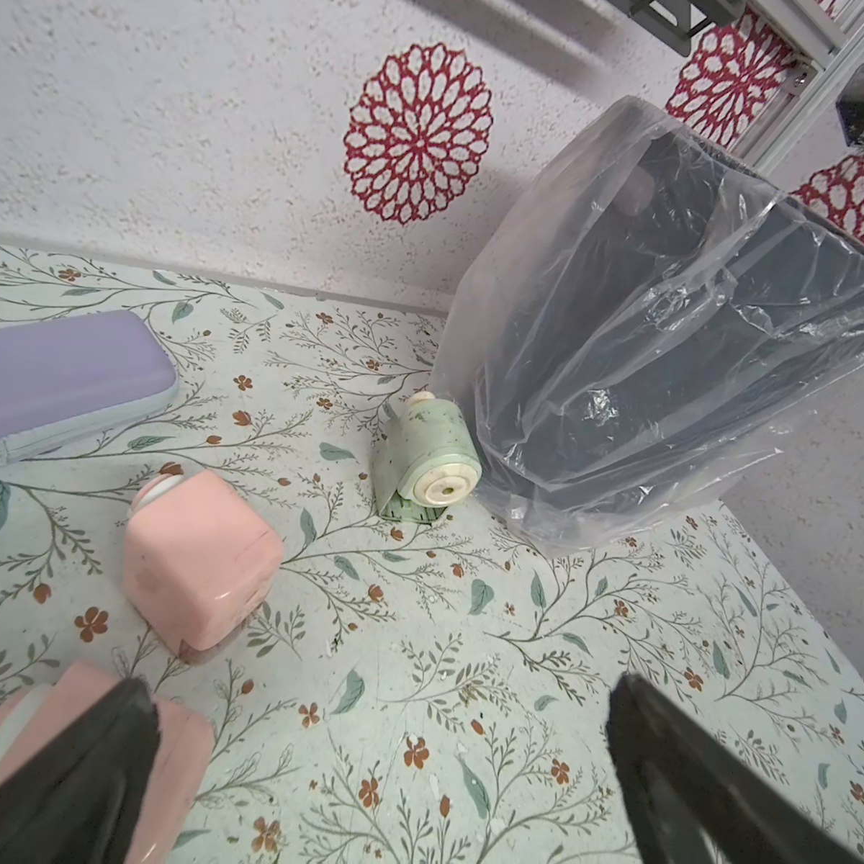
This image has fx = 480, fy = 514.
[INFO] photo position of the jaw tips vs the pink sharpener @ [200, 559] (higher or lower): Lower.
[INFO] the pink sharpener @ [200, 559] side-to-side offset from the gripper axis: 0.090 m to the left.
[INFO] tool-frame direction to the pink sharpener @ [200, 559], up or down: Down.
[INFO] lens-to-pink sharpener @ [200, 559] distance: 0.225 m.
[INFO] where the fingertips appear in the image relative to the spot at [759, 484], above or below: Below.
